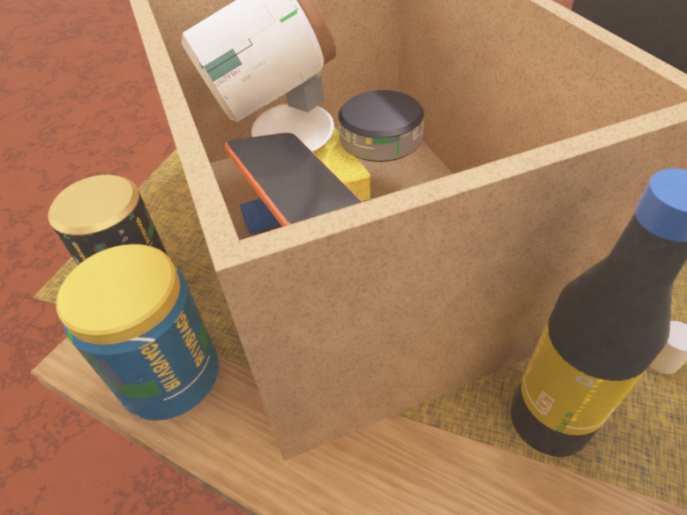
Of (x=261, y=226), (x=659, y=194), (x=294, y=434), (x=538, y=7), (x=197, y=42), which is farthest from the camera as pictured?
(x=261, y=226)

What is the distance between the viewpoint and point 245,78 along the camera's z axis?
440 millimetres

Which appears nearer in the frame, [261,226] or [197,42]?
[197,42]

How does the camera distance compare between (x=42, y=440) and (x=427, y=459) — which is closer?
(x=427, y=459)

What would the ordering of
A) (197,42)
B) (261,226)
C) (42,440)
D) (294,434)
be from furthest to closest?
(42,440) > (261,226) > (197,42) > (294,434)

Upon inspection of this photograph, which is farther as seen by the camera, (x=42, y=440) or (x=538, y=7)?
(x=42, y=440)

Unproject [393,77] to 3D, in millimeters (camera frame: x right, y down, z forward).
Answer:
(64, -230, 645)

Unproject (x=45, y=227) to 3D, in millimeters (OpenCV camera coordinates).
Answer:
(-1136, -116, 1922)

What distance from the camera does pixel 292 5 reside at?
0.429 m

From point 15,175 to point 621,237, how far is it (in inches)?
97.18

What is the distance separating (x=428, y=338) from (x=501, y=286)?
5.8 cm

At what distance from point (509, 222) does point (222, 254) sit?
155mm

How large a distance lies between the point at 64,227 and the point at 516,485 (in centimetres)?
39.7

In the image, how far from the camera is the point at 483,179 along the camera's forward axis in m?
0.249

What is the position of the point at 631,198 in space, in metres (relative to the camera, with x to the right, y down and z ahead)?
(0.178, -0.036, 0.311)

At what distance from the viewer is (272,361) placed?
11.06 inches

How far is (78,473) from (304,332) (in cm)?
131.3

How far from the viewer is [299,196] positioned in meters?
0.411

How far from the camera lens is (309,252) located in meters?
0.231

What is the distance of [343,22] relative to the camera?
570 millimetres

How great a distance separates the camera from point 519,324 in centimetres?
37.5

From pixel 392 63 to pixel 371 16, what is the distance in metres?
0.069

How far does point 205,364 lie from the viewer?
39.7 centimetres
